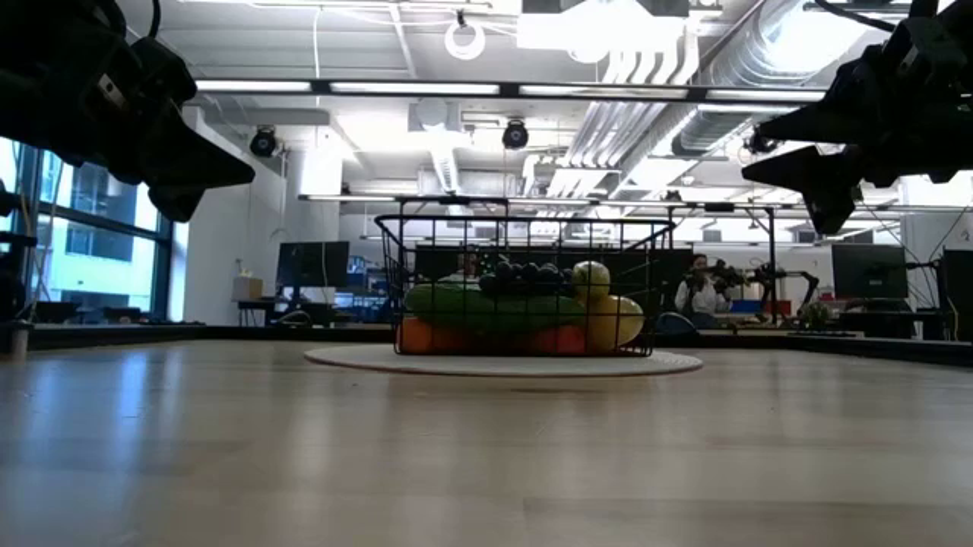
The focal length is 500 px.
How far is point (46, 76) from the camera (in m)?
0.377
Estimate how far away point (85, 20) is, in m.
0.393
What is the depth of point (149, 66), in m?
0.392
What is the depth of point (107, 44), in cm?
31.8
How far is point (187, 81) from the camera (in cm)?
43.0
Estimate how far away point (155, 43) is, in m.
0.399
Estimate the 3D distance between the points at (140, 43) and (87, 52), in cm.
9.6
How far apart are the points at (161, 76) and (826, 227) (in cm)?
58.3
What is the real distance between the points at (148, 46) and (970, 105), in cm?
63.0
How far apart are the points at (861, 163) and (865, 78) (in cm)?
7.5
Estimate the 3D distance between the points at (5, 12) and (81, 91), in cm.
14.7
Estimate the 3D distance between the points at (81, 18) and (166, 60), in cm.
7.0
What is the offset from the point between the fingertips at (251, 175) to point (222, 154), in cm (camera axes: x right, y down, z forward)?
-1.8, -1.5, -1.1
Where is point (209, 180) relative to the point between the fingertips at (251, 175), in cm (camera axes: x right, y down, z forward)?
-2.8, 0.6, -1.2
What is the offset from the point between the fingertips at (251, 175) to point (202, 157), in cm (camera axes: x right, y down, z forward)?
-3.0, -1.1, -1.8
